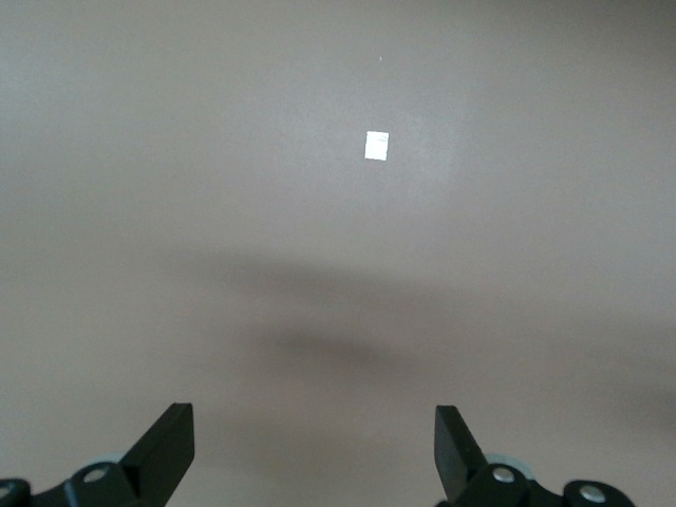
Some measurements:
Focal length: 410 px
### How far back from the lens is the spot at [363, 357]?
About 50.0 cm.

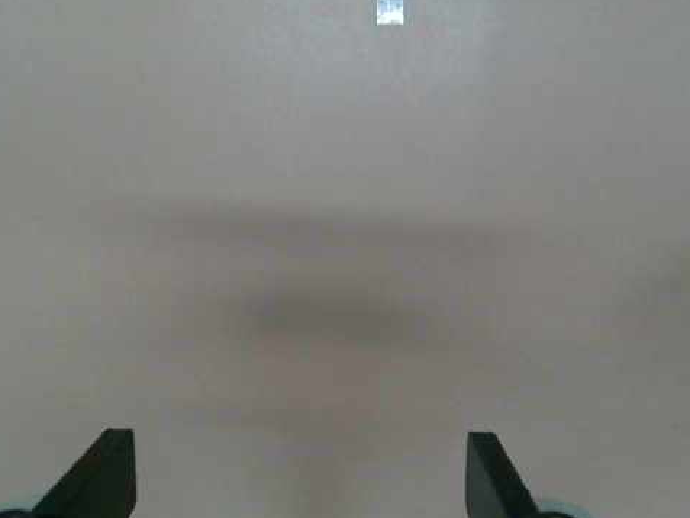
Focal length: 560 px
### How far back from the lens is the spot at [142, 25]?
About 50.3 cm.

